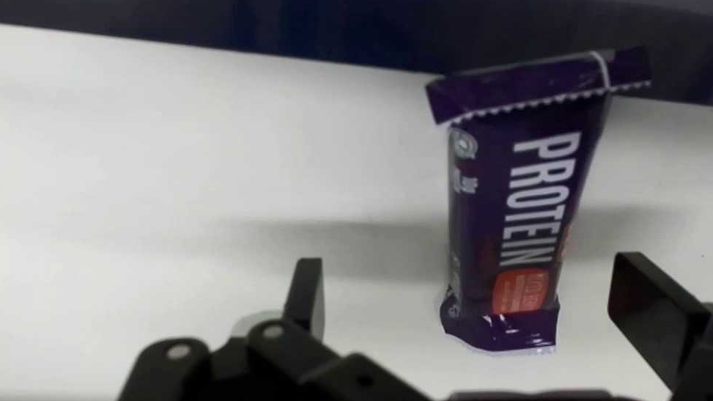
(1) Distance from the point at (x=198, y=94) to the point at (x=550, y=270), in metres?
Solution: Approximately 0.126 metres.
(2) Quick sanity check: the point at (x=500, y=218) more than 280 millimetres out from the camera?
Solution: No
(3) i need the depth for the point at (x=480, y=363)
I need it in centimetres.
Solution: Looks like 26.4 centimetres.
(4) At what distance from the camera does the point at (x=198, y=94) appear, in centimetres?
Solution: Estimated at 14.3 centimetres.
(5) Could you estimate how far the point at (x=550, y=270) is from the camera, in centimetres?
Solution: Depth: 18.1 centimetres.
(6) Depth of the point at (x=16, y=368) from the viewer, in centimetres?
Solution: The camera is 26.9 centimetres from the point at (x=16, y=368).
